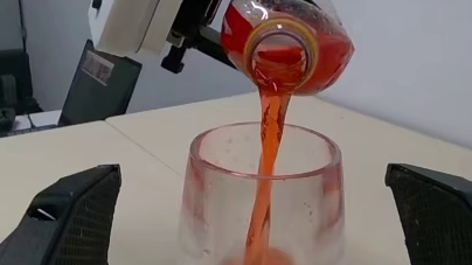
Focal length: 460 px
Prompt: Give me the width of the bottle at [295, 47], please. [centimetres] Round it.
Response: Just about 6 centimetres.

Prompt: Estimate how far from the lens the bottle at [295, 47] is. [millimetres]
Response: Maybe 190 millimetres.

